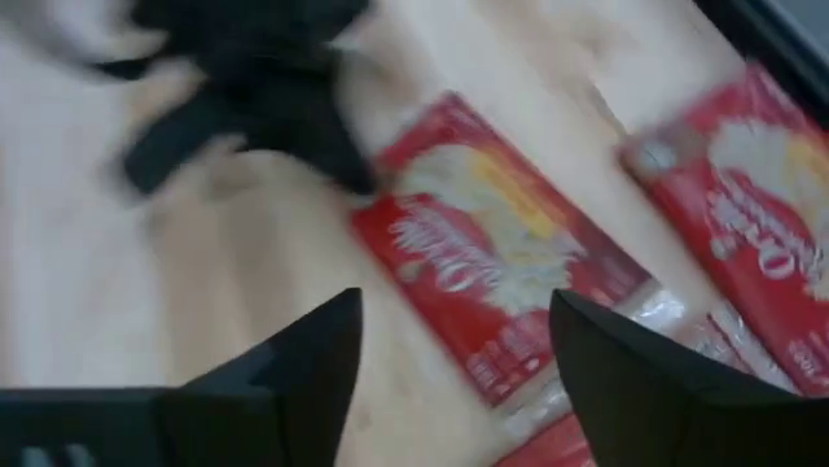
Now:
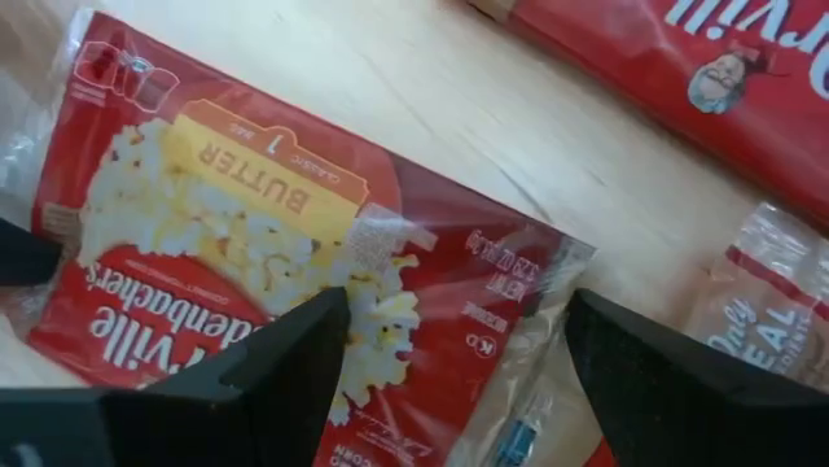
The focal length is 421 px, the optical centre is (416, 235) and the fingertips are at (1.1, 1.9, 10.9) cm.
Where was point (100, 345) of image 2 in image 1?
[396, 236]
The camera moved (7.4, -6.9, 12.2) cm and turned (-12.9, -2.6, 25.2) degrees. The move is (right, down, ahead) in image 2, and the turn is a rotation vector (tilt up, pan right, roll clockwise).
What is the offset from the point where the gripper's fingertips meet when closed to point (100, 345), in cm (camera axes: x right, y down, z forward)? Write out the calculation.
Match in image 1: (396, 236)
Lens distortion: small
Without the rotation = (396, 236) rotated by (12.9, 2.6, -25.2) degrees = (396, 147)
Shift in x = 396 - 100 = 296 px
Pixels from centre = 396 - 416 = -20 px
Depth = (focal length * move right - pixels from centre * move ahead) / shift = (421 * 7.4 - (-20) * 12.2) / 296 = (3115.4 - (-244)) / 296 = 3359.4 / 296 = 11.3 cm
Right of the camera = (x - centre x) * depth / focal length = (100 - 416) * 11.3 / 421 = -8.5 cm
Down from the camera = (y - centre y) * depth / focal length = (345 - 235) * 11.3 / 421 = 3.0 cm
Offset = (right, down, depth) - fingertips = (-8.5, 3.0, 11.3) - (1.1, 1.9, 10.9) = (-9.6, 1.1, 0.4) cm
Between the fingers? no
